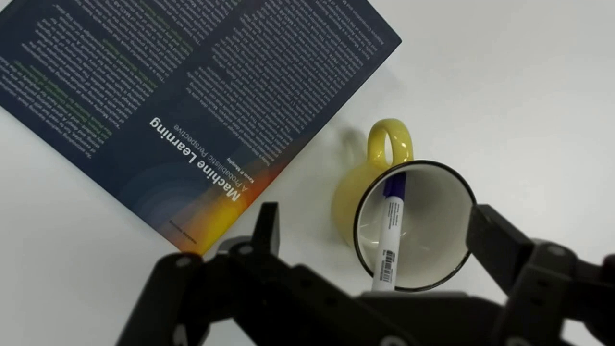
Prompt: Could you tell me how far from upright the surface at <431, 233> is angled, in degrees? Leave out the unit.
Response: 6

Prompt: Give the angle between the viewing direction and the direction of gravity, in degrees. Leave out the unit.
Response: 11

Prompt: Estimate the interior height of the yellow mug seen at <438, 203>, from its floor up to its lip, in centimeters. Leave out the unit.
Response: 8.2

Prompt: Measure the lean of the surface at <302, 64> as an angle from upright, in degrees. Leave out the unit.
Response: 89

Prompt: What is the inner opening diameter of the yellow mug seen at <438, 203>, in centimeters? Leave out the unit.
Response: 8.7

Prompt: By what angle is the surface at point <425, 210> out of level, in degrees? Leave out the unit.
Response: 77

